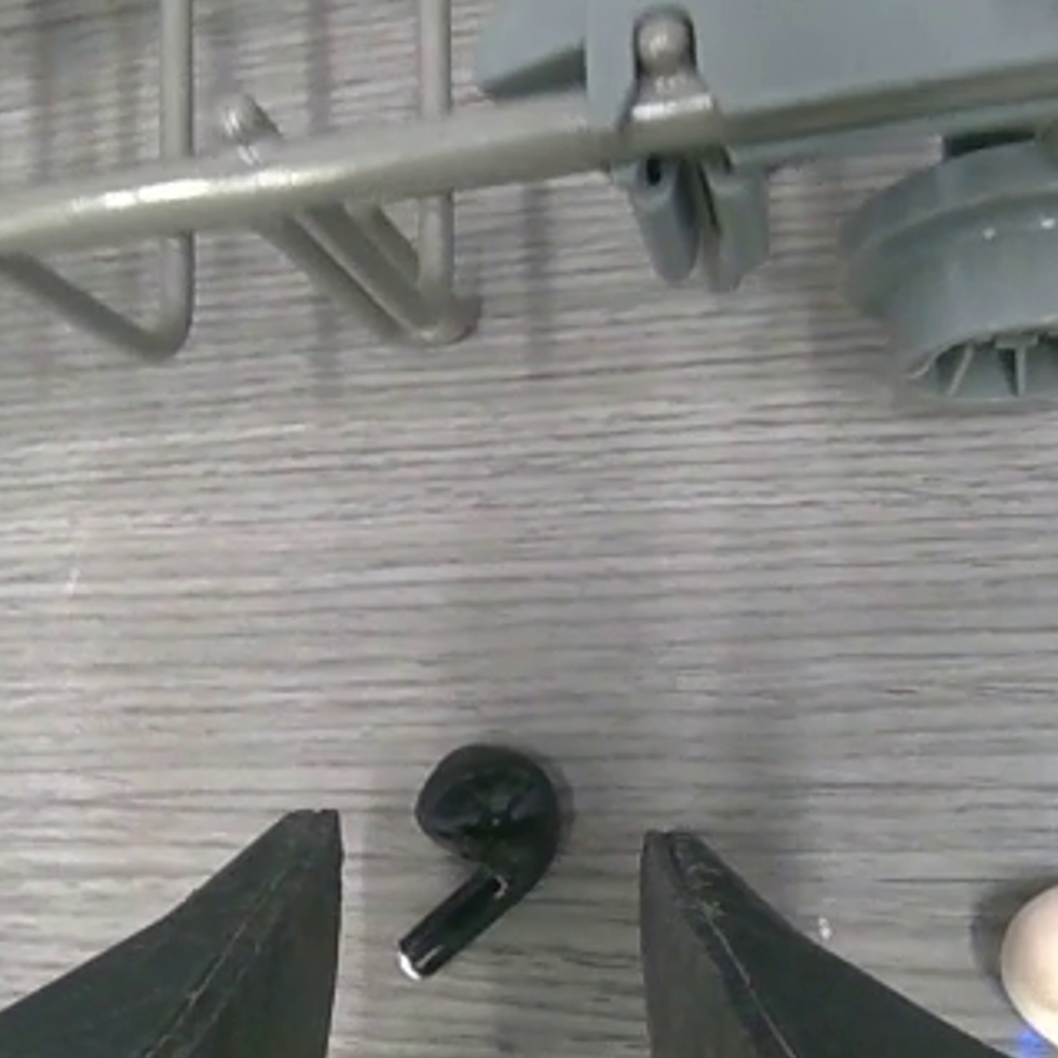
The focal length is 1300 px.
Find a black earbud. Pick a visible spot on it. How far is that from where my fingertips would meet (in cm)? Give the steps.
Where the fingertips would meet: at (484, 872), depth ≈ 14.9 cm
Black earbud: at (485, 807), depth ≈ 16.1 cm
Forward = object depth - fingertip depth = 16.1 - 14.9 = 1.2 cm
Right of the fingertips ≈ 0.0 cm
Down from the fingertips ≈ -0.7 cm
Distance = √(forward² + right² + down²) = √(1.2² + 0.0² + (-0.7)²) = 1.4 cm
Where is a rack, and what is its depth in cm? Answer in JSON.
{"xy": [1016, 266], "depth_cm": 12.2}
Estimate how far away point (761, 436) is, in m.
0.162
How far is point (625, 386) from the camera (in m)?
0.166
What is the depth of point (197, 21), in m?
0.182
